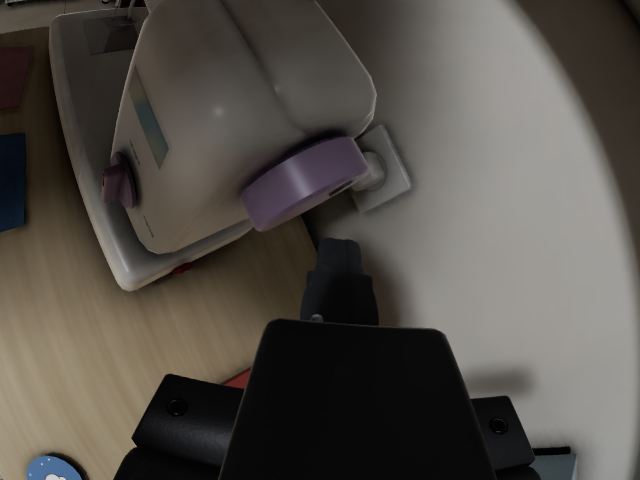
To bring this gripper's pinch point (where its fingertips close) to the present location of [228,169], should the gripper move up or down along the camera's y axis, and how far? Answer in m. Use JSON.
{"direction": "up", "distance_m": 0.039}

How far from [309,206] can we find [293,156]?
0.176ft

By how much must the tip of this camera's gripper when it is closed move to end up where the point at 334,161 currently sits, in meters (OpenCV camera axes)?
(-0.003, -0.047, -0.013)

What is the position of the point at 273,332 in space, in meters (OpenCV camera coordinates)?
(-0.007, 0.014, 0.046)

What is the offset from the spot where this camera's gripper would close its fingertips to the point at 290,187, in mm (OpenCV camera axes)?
(-25, -33, -16)

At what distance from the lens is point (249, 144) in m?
0.125

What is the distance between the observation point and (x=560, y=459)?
234 mm

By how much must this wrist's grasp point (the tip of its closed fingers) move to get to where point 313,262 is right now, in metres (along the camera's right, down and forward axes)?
(-0.019, 0.026, 0.284)

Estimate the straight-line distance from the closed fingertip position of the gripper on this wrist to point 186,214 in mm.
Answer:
92

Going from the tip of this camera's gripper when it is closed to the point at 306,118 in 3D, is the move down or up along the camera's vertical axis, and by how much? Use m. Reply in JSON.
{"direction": "up", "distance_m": 0.064}

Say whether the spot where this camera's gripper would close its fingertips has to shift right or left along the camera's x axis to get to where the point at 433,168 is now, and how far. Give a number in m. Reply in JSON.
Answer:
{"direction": "right", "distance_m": 0.114}

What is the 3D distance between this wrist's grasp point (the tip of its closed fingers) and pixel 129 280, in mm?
192

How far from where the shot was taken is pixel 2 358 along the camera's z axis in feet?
0.551

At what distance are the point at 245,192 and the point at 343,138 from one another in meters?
0.062

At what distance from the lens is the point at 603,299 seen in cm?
21.2

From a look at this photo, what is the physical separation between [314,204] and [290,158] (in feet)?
0.195

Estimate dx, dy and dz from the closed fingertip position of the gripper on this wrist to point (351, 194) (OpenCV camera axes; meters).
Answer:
(0.031, -0.065, 0.226)

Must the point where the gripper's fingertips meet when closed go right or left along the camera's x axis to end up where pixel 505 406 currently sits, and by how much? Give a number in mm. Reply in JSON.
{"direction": "right", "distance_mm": 32}

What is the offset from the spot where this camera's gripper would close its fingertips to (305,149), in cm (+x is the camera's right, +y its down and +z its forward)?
(-1.7, -5.2, -1.7)

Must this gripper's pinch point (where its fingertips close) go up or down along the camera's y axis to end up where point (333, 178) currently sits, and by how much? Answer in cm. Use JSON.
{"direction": "up", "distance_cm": 3.8}
